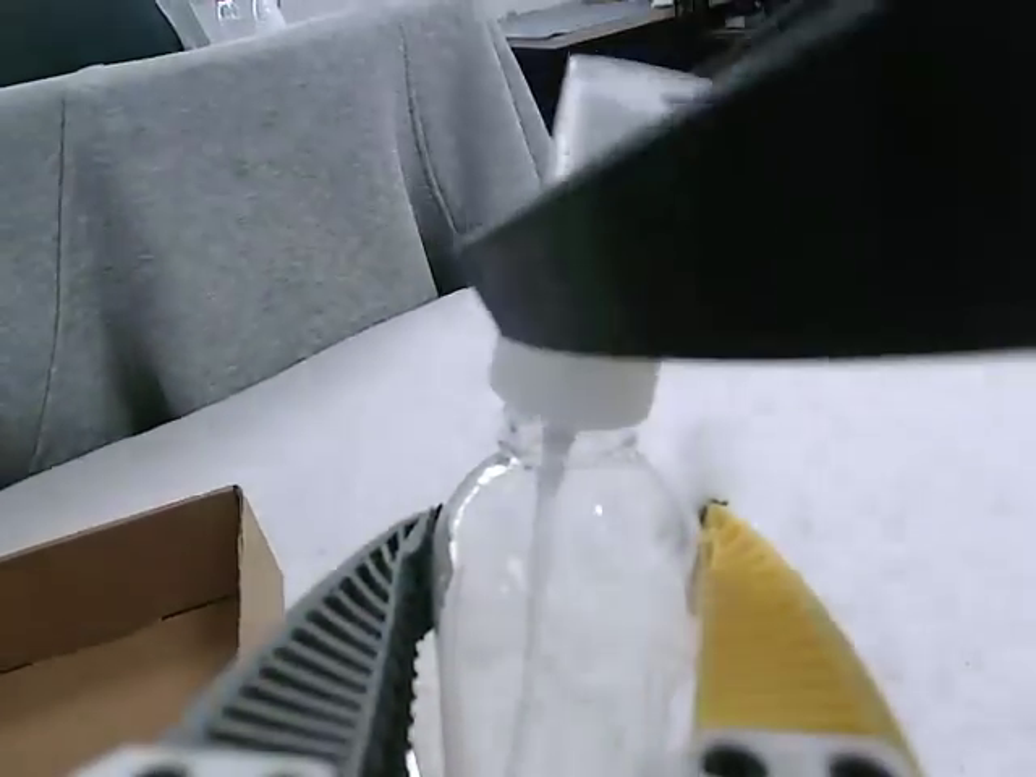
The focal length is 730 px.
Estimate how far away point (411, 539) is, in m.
0.116
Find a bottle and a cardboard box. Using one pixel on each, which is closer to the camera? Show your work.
Bottle: at (567, 543), depth ≈ 10.5 cm
Cardboard box: at (123, 615), depth ≈ 32.6 cm
Comparison: 10.5 < 32.6
Closer: bottle
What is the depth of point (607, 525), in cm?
10.6
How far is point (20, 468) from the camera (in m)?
0.490
